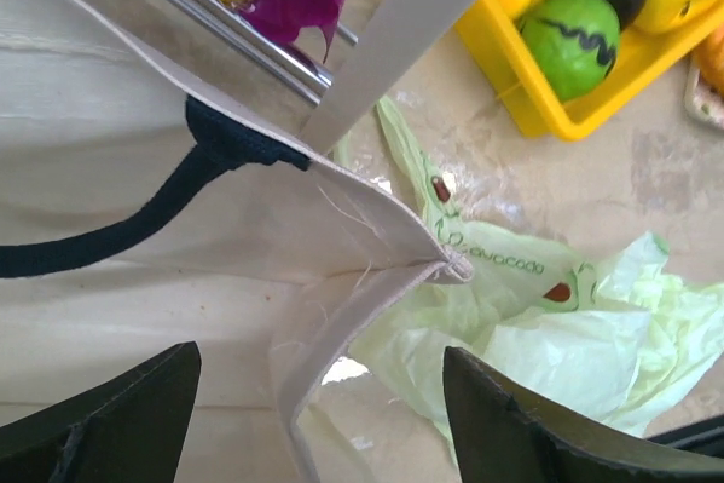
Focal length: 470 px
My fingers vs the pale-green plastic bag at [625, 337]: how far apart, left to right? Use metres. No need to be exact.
From here, 0.16 metres right.
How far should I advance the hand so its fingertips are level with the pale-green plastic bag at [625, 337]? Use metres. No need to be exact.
Approximately 0.06 metres.
